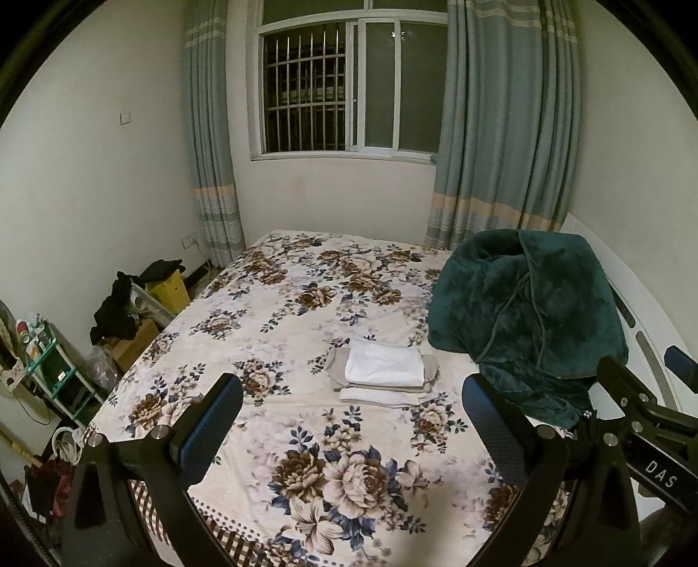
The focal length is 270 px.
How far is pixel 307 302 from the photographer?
3.869 feet

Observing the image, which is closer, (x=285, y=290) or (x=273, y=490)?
(x=273, y=490)

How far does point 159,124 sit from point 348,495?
8.091 ft

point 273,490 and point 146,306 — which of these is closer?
point 273,490

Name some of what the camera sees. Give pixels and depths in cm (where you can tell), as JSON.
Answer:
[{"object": "yellow bin", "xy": [167, 289], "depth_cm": 157.0}, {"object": "rumpled dark green blanket", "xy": [528, 318], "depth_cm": 89.1}, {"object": "floral bed", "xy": [306, 313], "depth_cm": 112.1}, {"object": "small shelf", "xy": [48, 370]}]

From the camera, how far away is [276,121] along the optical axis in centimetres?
177.8

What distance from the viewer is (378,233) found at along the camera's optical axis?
6.065 feet

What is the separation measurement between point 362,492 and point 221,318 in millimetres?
896

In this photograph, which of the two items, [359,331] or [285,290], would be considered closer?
[359,331]

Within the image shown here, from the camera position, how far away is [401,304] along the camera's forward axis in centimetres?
116.5

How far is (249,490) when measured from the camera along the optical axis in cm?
53.6

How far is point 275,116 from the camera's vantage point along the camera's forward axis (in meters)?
1.752

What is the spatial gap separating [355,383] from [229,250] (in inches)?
73.93

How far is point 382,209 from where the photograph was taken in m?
1.745

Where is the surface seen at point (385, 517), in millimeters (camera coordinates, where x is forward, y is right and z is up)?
(499, 87, -566)

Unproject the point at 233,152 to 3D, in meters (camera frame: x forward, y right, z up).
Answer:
(1.793, -0.948, 1.136)

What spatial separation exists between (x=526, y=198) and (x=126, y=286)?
8.312ft

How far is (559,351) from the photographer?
2.454 ft
